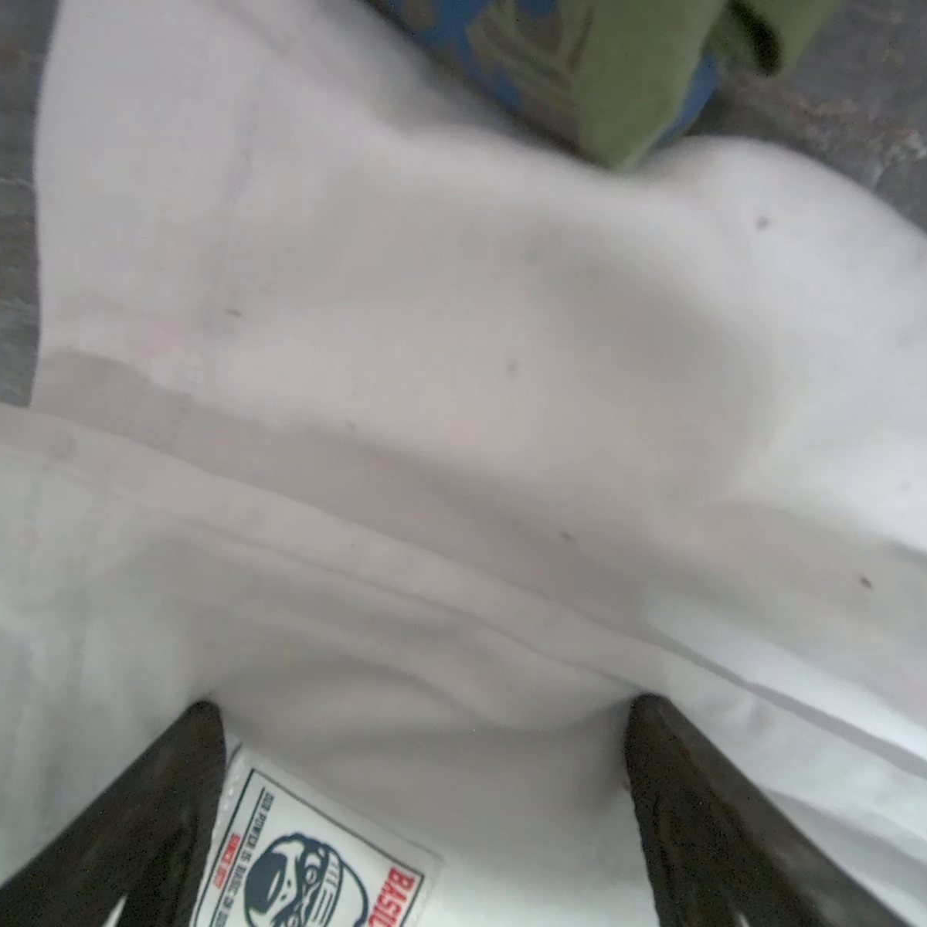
the small sewn label seen at <304, 864> gripper-relative location: 2 centimeters left; 2 centimeters down; 1 centimeter back
lateral correction for the cloth seen at <603, 69>: right
